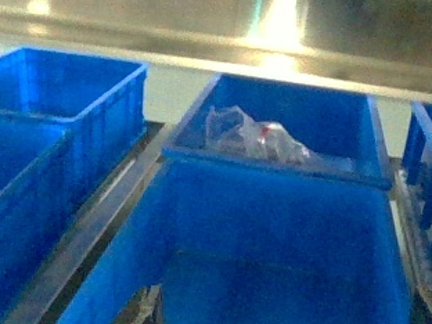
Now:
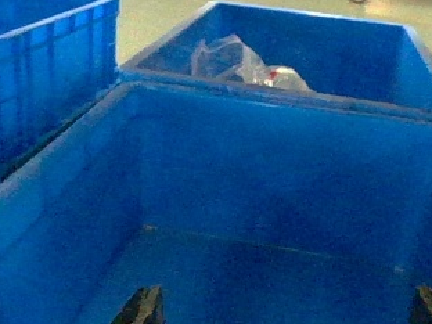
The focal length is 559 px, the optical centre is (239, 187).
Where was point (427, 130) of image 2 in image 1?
[363, 191]
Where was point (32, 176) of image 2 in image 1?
[129, 232]
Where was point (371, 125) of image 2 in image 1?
[328, 187]
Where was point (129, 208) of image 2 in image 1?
[169, 240]
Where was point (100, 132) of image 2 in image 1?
[157, 197]
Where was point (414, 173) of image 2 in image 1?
[356, 218]
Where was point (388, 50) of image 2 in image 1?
[353, 110]
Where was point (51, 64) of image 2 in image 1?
[103, 128]
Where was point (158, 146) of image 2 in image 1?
[188, 199]
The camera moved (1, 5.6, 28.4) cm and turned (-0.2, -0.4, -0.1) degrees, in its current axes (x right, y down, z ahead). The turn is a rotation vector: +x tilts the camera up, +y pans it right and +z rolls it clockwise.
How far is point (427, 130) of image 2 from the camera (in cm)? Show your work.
Match in image 1: (363, 191)
Lens distortion: small
Without the rotation = (363, 191) rotated by (0.2, 0.4, 0.1) degrees = (367, 189)
Disparity in x = 367 − 427 = -60 px
Pixels from centre = 367 − 239 = 128 px
Depth = (focal length × move right − pixels from centre × move ahead) / disparity = (559 × 1 − 128 × 28.4) / (-60) = (559 − 3635.2) / (-60) = -3076.2 / (-60) = 51.3 cm
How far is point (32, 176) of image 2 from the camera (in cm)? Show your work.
Match in image 1: (129, 232)
Lens distortion: small
Without the rotation = (129, 232) rotated by (0.2, 0.4, 0.1) degrees = (133, 230)
Disparity in x = 133 − 32 = 101 px
Pixels from centre = 133 − 239 = -106 px
Depth = (focal length × move right − pixels from centre × move ahead) / disparity = (559 × 1 − (-106) × 28.4) / 101 = (559 − (-3010.4)) / 101 = 3569.4 / 101 = 35.3 cm
